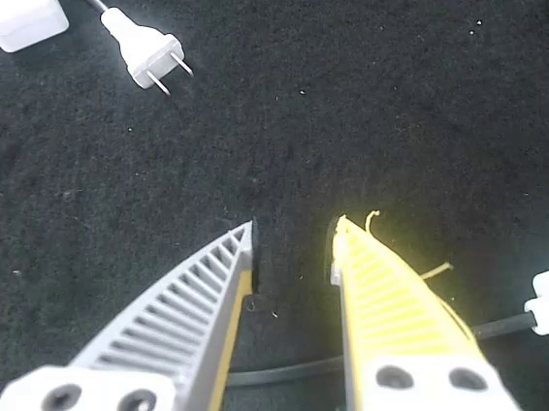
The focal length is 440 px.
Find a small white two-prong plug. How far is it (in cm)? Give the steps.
Pixel: (151, 52)
Opposite edges: (124, 59), (170, 35)
Size in pixels = √((170 − 124)² + (59 − 35)²) = 52 px
Physical size ≈ 2.3 cm
Distance from the camera = focal length × physical size ÷ size in pixels = 440 × 2.3 ÷ 52 = 19.5 cm
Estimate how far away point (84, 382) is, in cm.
6.9
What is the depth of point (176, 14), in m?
0.215
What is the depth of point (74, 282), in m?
0.166
